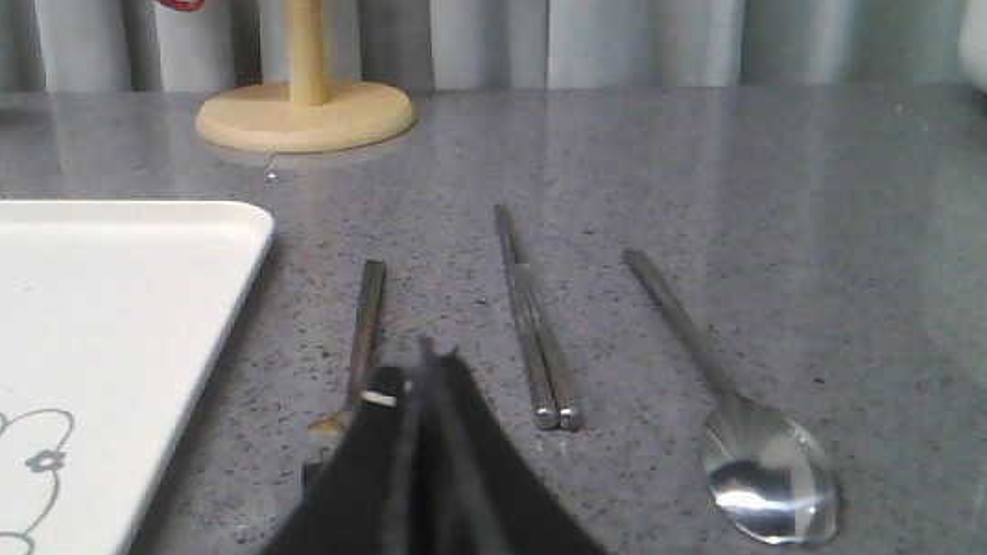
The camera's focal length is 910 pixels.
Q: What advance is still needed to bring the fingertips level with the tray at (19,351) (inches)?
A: Roughly 7.8 in ahead of the tips.
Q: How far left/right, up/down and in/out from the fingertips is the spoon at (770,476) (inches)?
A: The fingertips need to go 3.9 in right, 3.9 in down and 4.6 in forward.
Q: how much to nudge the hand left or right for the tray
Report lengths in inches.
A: 5.8 in left or so.
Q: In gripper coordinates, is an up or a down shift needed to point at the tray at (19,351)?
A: To aim directly at the tray at (19,351), the end effector must shift, in its own frame, down.
